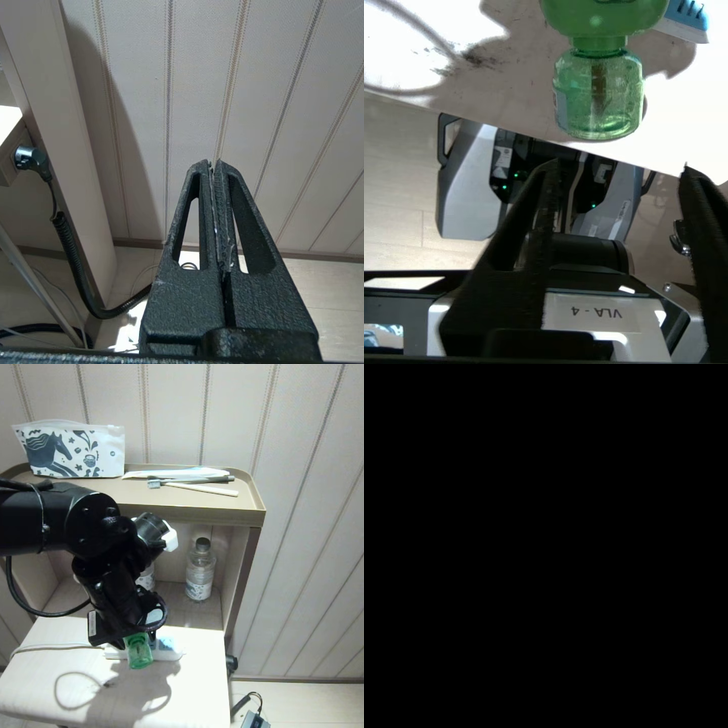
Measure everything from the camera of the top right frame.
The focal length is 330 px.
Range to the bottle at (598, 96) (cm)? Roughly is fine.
around 14 centimetres
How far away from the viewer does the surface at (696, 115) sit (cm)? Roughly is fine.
around 25 centimetres
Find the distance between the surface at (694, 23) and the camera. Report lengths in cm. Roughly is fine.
around 19 centimetres
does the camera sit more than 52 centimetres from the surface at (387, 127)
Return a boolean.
true
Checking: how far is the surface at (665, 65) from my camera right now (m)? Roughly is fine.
around 0.23 metres
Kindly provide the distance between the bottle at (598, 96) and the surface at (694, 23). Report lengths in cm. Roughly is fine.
around 10 centimetres
